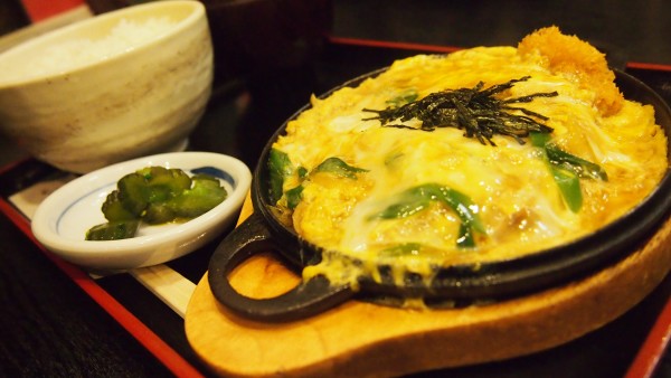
(1) What's your best estimate of how long the small white dish is? Answer in a sentence.
Solution: I make the small white dish about 105 mm.
(2) How long is the scrambled egg in reality? Tell me briefly.
Solution: Looks like 149 mm.
(3) So how long's the dried seaweed garnish? Tell me briefly.
Solution: Roughly 75 mm at its longest.
(4) Measure longest side of the green pickle. Answer in a sentence.
Solution: I'd put the green pickle at 69 mm.
